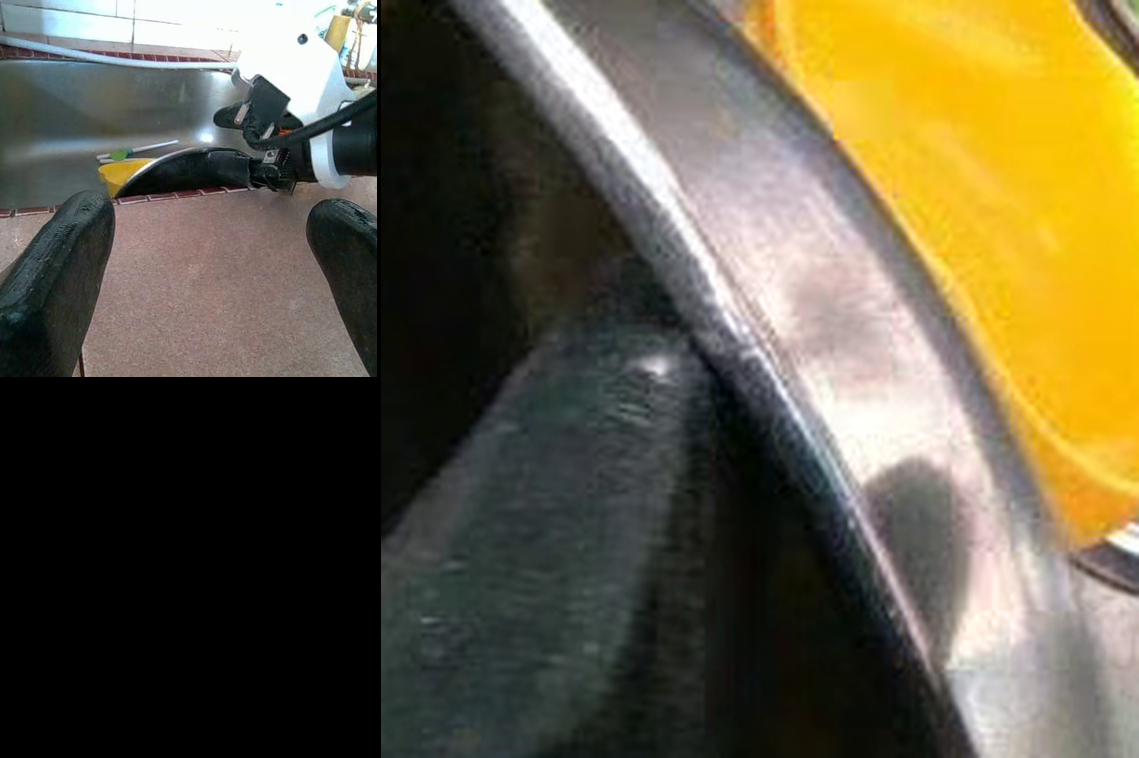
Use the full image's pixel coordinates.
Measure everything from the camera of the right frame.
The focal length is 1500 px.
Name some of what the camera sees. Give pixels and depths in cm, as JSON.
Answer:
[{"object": "yellow cup", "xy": [1030, 182], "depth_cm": 27.0}]

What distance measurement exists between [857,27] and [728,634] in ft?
0.649

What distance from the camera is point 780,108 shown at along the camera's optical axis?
0.294 feet

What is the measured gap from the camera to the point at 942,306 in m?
0.093

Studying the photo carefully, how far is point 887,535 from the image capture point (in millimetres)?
77

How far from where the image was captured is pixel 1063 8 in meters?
0.280

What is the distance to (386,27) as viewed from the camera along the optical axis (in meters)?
0.158

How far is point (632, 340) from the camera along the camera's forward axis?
0.078m

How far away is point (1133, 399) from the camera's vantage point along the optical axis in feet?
0.811

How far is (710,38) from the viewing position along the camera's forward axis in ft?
0.294

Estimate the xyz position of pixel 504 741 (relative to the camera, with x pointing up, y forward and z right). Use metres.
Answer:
(-0.014, 0.064, -0.010)

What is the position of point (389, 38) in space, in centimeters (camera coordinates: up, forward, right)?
(3.6, 15.9, -3.9)
